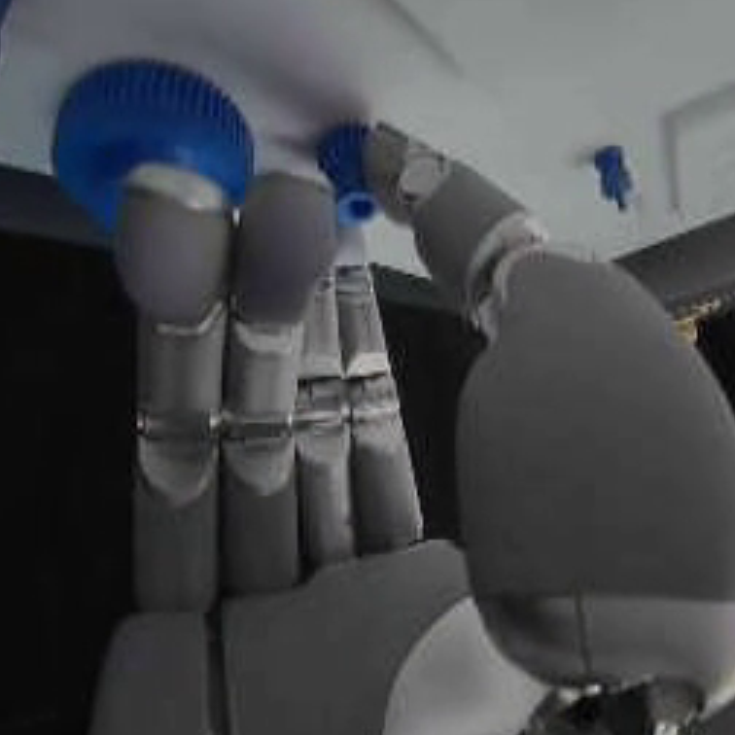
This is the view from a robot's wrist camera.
### In the actual world, pixel (354, 126) is how far from pixel (500, 158)? Measure in centimeters. A rough figure will do.
6 cm

### If I'm looking through this camera, how far away is pixel (354, 126)? Measure in centimeters. A rough figure will do.
11 cm

### Estimate the camera's range to pixel (357, 103). Measure in centimeters. A rough figure will do.
11 cm

### closer to camera: pixel (374, 16) or pixel (436, 132)?
Pixel (374, 16)

### What's the distance to pixel (179, 103) from the camera position? Measure in centimeters. A rough figure will do.
8 cm

